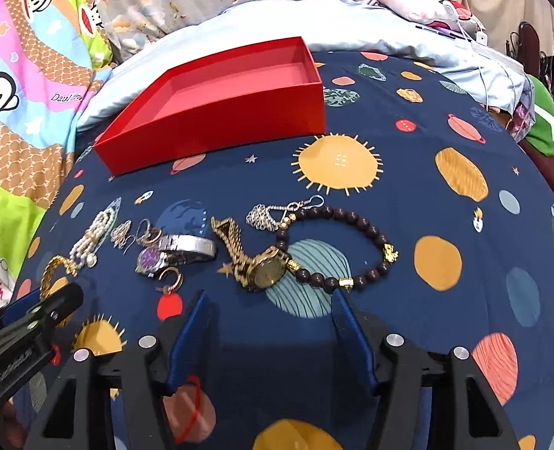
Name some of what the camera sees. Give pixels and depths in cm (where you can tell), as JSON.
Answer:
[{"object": "gold watch", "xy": [258, 268], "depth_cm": 12.4}, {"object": "dark bead bracelet", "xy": [348, 240]}, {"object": "cloth", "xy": [407, 190], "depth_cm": 15.3}, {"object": "silver watch", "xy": [176, 254], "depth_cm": 14.6}]

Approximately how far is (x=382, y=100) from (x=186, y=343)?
283 millimetres

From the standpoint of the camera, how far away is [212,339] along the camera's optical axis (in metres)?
0.120

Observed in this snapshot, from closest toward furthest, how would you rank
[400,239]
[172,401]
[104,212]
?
[172,401] < [400,239] < [104,212]

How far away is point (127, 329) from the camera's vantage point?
129mm

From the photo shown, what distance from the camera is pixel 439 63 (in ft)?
1.043

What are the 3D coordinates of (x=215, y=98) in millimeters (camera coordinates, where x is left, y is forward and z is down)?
(84, 297, -177)

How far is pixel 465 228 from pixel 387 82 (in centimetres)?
23.7

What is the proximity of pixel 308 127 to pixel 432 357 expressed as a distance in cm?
18.6

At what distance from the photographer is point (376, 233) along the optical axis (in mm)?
135

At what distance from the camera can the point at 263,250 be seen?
0.147m

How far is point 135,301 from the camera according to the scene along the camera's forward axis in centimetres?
14.0

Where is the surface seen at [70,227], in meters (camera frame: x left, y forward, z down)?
(0.240, 0.206, 0.000)

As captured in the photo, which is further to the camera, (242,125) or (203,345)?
(242,125)

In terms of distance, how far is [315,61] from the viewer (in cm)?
32.4

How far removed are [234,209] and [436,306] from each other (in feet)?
0.474

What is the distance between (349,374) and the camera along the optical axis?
9.8 cm

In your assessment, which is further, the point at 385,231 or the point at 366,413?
the point at 385,231
